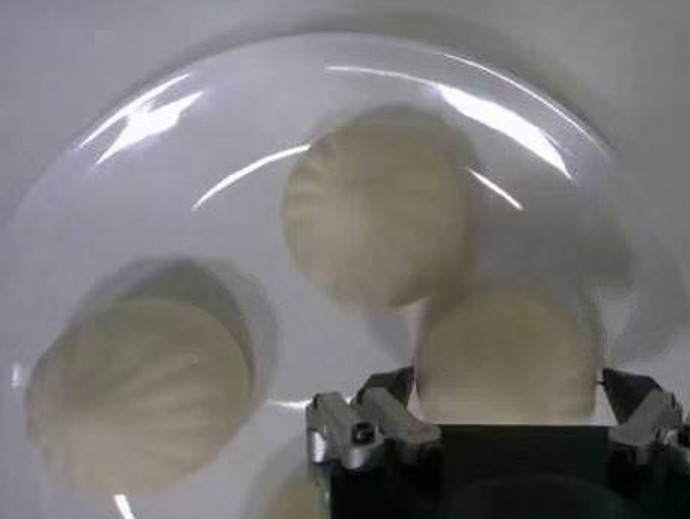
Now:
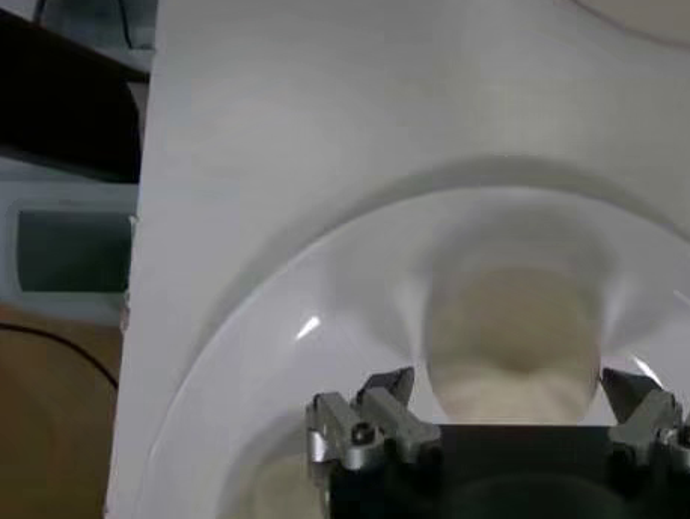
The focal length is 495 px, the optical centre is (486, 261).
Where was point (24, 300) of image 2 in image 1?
out of view
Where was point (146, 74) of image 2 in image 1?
out of view
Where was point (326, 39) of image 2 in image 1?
out of view
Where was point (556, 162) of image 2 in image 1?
[453, 26]
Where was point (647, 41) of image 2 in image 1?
out of view
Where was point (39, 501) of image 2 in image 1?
out of view
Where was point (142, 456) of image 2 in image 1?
out of view
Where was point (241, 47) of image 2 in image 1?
out of view
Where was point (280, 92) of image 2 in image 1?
out of view
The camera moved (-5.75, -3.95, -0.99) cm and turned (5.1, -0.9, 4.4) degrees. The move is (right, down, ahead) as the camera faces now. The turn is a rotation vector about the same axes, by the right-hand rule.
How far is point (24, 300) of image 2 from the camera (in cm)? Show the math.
Same point in image 1: out of view, so can't triangulate
Depth by eye: about 74.8 cm
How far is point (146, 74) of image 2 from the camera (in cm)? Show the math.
Same point in image 1: out of view, so can't triangulate
Depth by eye: about 74.9 cm
